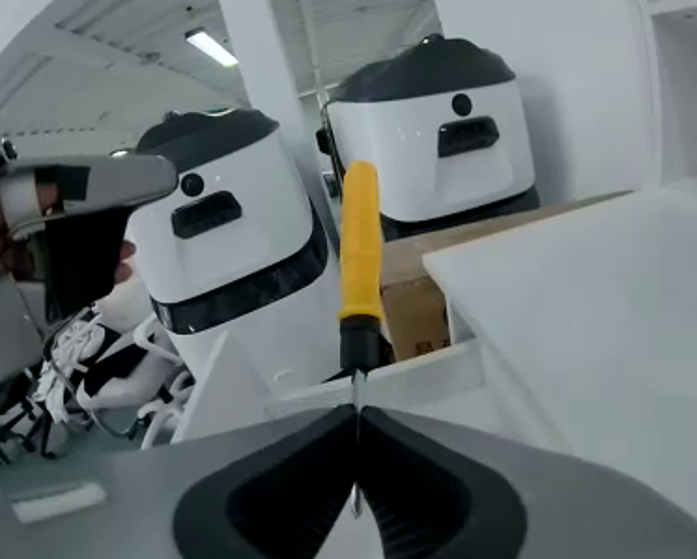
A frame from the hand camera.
**Question:** Say whether the yellow-handled screwdriver at (x=361, y=242) is located less than 60 mm from the camera that shot this. Reply YES or NO.
**Answer:** NO

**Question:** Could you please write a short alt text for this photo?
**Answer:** A gripper holds a screwdriver with a yellow and black handle above a white surface, with two white and dark grey machines behind it.

**Question:** By what amount is the spot at (x=146, y=337) deeper than the spot at (x=146, y=275)? Report lengths in millimeters. Roughly is fine.
**Answer:** 169 mm

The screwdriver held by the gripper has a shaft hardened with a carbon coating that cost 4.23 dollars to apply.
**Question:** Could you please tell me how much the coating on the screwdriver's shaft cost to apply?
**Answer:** The coating cost 4.23 dollars to apply.

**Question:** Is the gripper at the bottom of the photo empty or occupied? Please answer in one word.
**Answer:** Occupied

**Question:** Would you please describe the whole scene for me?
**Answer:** In the foreground, a gripper with black fingers grasps the metal shaft of a screwdriver, whose yellow and black handle points upward. Behind it are white panels, some brown cardboard and two similar white machines with dark grey tops. On the left, part of a hand is visible by a grey and black device, and a ceiling light shines above.

